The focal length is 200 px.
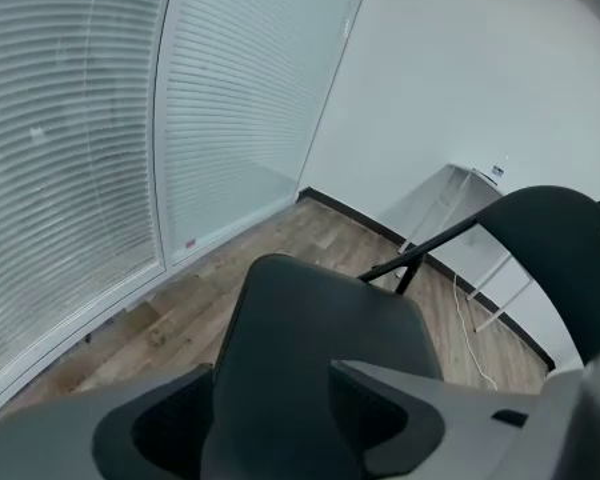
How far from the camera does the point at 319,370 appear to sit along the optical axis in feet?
0.753

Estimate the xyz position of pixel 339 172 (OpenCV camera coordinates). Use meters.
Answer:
(0.328, -0.557, 1.660)

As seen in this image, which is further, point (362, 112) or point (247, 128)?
point (362, 112)

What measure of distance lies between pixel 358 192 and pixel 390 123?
1.908 ft

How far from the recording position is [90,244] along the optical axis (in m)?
0.383

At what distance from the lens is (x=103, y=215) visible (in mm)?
397

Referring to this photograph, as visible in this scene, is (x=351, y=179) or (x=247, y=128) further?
(x=351, y=179)

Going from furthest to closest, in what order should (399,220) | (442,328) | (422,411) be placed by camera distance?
(399,220) > (442,328) > (422,411)

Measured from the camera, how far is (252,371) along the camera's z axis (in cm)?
20.1

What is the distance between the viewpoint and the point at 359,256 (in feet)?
4.340

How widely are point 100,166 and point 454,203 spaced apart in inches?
57.48

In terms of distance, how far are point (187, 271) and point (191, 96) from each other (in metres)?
0.652

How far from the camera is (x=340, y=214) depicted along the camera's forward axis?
1790 millimetres

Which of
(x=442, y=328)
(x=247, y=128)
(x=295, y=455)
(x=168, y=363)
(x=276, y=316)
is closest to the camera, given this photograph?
(x=295, y=455)

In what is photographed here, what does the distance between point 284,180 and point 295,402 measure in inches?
50.59

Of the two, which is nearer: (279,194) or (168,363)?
(168,363)

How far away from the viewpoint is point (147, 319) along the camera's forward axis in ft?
1.767

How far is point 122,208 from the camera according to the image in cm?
44.7

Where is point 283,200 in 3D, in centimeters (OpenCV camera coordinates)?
(-11.9, -29.0, 147.5)

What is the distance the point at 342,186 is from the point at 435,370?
158.0cm

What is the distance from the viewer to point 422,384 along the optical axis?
0.053 metres

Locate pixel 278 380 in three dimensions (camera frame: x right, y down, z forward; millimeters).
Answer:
(-22, 166, 202)

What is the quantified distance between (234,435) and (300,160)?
1455 mm
